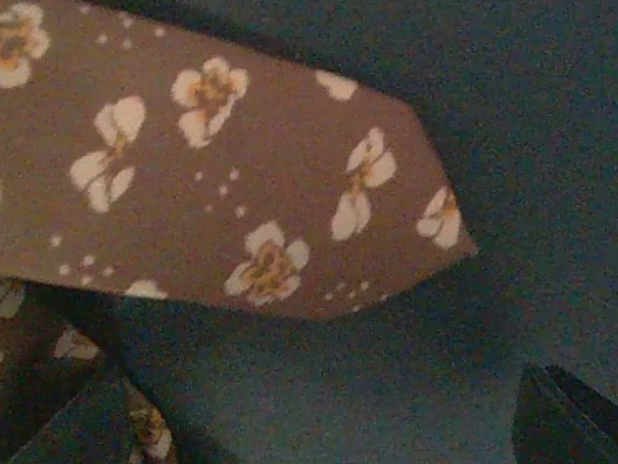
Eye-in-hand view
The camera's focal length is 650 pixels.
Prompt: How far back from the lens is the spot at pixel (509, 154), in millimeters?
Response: 93

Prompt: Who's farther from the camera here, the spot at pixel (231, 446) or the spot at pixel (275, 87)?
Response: spot at pixel (231, 446)

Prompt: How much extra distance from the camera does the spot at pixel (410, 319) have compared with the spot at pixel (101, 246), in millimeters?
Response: 28

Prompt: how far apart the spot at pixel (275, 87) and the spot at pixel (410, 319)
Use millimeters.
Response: 44

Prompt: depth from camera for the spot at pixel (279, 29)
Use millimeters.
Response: 82

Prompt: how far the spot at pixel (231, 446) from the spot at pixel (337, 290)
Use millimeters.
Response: 37

